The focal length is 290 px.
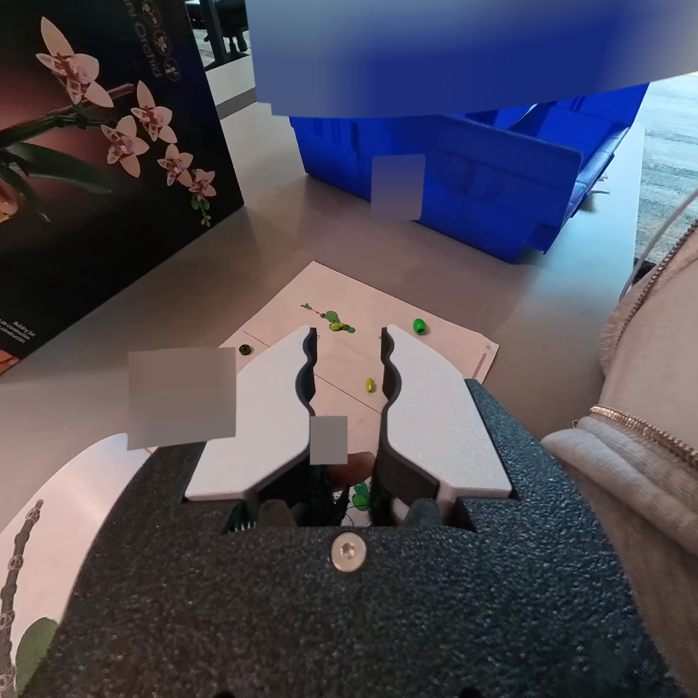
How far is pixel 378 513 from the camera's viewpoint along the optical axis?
15.7cm

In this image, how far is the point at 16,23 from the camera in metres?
0.148

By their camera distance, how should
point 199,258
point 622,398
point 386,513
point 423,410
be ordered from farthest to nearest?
point 199,258 → point 386,513 → point 622,398 → point 423,410

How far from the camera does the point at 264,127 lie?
17.17 inches

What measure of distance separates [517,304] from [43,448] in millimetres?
349

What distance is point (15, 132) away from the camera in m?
0.164

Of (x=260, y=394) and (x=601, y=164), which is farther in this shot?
(x=601, y=164)

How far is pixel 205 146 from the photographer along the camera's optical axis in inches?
10.12

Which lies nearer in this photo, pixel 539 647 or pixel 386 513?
pixel 539 647

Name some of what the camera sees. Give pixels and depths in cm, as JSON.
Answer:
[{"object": "instruction sheet", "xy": [378, 302], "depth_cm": 24.6}, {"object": "counter", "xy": [264, 241], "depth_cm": 29.0}, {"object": "dark flower box", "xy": [113, 158], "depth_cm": 20.7}]

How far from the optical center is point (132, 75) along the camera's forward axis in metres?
0.195

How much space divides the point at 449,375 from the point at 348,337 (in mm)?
137

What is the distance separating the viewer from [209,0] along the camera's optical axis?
1694 mm

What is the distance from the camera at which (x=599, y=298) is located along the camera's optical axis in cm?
24.7

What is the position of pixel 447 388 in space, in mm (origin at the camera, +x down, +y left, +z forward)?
(12, -30, 90)

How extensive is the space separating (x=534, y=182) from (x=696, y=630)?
0.237 m

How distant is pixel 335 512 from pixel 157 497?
0.375 feet

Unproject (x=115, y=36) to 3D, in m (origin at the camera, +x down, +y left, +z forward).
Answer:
(-0.192, 0.143, 0.180)
